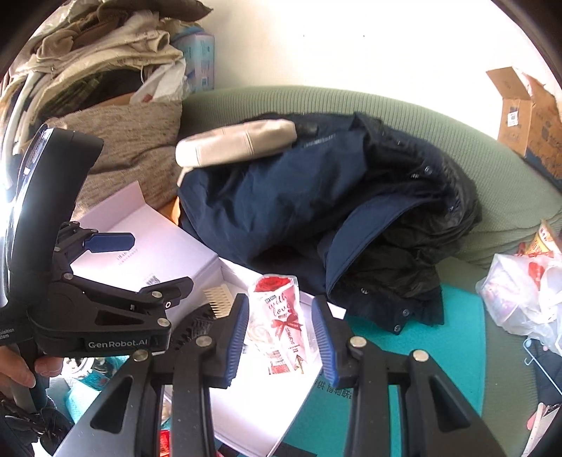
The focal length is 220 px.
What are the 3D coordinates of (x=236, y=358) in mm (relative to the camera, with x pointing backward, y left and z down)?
(-78, 17, 47)

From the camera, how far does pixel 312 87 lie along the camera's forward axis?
1.339ft

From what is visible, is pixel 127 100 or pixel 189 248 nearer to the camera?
pixel 189 248

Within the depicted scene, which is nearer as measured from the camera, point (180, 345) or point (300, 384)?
point (300, 384)

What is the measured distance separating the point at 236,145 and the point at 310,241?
0.597 feet

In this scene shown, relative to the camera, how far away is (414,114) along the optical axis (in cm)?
33.4

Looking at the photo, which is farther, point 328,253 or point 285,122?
point 285,122

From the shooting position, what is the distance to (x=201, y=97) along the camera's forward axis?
0.504m

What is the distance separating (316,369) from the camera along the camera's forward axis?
0.214 metres

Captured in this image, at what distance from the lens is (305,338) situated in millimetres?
252

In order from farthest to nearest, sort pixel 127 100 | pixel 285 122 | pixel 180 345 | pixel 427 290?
1. pixel 127 100
2. pixel 285 122
3. pixel 427 290
4. pixel 180 345

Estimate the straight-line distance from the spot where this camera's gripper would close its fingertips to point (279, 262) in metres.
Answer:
0.207

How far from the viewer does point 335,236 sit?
0.271 meters

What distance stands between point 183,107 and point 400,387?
0.746m

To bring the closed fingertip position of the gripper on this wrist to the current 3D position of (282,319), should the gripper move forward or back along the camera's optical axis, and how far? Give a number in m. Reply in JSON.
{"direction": "forward", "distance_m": 0.139}

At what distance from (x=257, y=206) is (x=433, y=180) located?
25.7cm

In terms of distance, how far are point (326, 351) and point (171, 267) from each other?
30.0 cm

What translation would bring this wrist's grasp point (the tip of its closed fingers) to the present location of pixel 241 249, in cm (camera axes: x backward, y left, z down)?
(-16.2, 5.3, -2.7)

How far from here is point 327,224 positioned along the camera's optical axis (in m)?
0.296

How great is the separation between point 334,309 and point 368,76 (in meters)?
0.594

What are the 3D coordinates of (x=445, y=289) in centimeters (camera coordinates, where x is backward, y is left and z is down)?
(-33.8, -34.2, 9.5)

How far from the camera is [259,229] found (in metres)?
0.276

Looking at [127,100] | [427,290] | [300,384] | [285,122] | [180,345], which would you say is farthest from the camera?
[127,100]

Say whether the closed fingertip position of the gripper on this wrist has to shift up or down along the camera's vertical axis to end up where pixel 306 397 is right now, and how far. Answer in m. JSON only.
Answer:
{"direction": "down", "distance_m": 0.129}

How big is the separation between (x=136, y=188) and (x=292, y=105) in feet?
1.290

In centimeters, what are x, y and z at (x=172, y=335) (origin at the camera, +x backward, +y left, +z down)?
(-27.6, 16.1, 13.8)

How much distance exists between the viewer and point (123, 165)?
0.352 m
